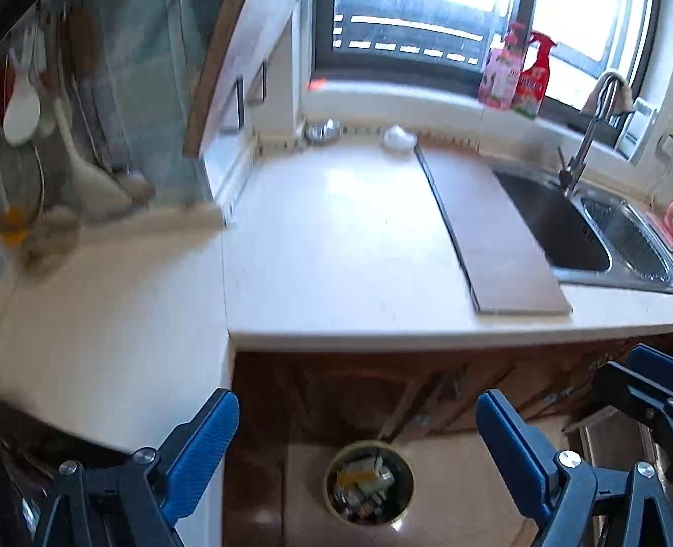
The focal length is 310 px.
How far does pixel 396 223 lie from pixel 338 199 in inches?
4.05

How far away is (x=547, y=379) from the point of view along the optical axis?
52.5 cm

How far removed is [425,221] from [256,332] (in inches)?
11.78

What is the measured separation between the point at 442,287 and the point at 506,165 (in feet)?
1.68

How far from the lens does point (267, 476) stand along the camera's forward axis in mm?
538

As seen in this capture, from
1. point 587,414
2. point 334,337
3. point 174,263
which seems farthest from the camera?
point 587,414

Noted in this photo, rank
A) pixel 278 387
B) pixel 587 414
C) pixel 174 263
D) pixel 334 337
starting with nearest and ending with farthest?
pixel 334 337, pixel 174 263, pixel 278 387, pixel 587 414

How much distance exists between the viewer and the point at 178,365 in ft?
0.95

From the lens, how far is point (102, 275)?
1.236ft

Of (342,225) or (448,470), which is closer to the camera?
(342,225)

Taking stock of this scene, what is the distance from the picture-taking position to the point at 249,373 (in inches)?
15.27

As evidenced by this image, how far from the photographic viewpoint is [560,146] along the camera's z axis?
0.67m

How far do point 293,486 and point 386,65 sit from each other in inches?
48.59

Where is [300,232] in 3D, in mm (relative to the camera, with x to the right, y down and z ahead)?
(-50, -59, 433)

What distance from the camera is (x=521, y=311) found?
0.34 m

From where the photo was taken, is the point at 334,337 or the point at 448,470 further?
the point at 448,470

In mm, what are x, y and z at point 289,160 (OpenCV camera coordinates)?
(-94, -225, 584)

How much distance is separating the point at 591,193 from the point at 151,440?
1.09m

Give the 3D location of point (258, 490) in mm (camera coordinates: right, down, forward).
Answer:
(-153, 399, 462)

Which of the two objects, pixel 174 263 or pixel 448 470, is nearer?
pixel 174 263

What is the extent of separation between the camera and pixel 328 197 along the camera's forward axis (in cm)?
49.3

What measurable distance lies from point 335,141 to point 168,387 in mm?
588

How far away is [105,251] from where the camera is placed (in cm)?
41.3
